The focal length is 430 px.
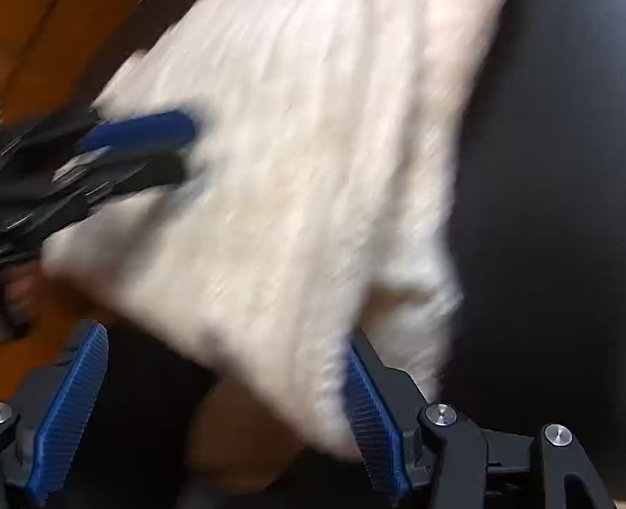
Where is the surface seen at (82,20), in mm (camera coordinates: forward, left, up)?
(1086, 713, 753)

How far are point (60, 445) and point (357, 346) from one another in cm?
7.5

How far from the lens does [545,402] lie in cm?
11.4

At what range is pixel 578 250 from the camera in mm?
118

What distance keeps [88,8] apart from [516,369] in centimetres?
149.8

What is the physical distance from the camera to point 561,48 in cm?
13.5

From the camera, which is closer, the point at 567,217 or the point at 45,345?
the point at 567,217

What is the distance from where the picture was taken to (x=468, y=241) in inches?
5.84

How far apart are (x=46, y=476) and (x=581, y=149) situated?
0.561 ft

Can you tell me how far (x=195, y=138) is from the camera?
0.184 metres

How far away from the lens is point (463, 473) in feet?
0.216

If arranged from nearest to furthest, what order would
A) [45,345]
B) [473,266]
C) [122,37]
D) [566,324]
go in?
[566,324] < [473,266] < [122,37] < [45,345]

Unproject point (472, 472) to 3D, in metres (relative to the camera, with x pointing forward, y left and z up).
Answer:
(0.066, -0.030, -0.038)

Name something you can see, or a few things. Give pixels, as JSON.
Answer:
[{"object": "white sweater", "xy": [307, 141]}]

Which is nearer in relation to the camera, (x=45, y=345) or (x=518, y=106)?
(x=518, y=106)

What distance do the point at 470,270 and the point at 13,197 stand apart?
0.592ft

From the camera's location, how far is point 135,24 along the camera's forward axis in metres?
0.642

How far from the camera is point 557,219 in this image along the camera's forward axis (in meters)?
0.126
